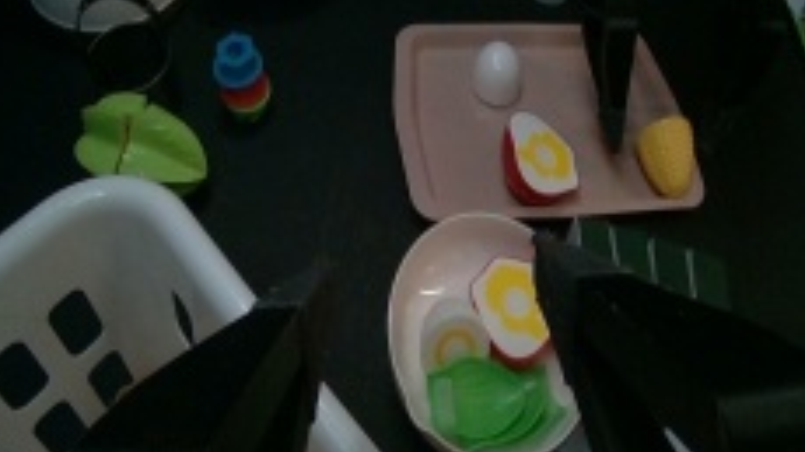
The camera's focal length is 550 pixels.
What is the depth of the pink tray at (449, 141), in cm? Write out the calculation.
Physical span ≈ 14.4 cm
Edges: (544, 26), (549, 215)
Span in the image = sqrt((549 - 544)^2 + (215 - 26)^2) = 189 px
Depth = focal length * physical span / span in the image = 550 * 14.4 / 189 = 41.9 cm
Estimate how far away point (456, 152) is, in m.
0.401
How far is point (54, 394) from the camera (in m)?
0.240
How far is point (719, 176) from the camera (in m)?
0.415
